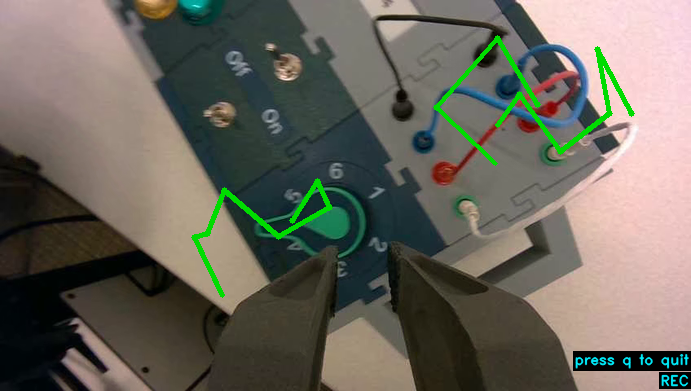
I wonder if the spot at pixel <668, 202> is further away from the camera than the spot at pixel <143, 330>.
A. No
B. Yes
A.

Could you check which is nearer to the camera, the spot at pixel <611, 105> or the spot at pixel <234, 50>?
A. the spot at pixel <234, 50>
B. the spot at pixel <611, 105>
A.

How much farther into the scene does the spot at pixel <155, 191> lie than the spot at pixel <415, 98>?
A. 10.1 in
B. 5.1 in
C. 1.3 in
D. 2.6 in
B.

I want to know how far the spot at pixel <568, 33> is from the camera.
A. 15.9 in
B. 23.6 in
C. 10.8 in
C.

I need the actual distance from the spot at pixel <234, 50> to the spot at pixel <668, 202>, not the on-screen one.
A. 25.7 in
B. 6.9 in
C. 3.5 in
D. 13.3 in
D.

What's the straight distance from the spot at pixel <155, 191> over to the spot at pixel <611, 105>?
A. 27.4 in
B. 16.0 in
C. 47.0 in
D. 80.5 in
B.

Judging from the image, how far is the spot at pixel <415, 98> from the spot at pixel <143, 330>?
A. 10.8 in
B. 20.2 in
B.

